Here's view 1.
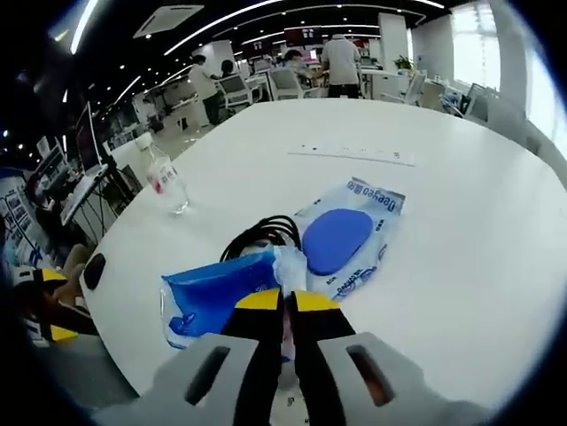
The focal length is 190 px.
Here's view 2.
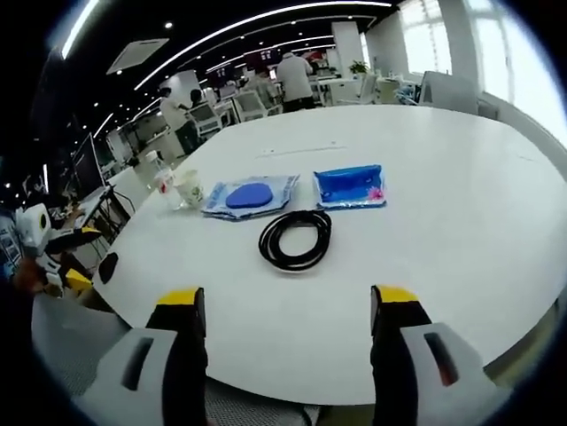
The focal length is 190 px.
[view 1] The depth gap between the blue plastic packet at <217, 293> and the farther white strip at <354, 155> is 24.7 cm.
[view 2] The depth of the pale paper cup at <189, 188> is 39.4 cm.
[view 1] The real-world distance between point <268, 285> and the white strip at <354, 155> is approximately 34.5 cm.
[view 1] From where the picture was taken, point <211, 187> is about 38.6 cm away.
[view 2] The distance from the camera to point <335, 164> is 43.3 cm.
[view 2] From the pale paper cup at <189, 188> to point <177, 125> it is 334.4 cm.
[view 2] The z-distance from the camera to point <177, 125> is 278.9 cm.
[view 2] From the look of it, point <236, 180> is 48.8 cm from the camera.
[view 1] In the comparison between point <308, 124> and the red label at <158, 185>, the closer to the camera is the red label at <158, 185>.
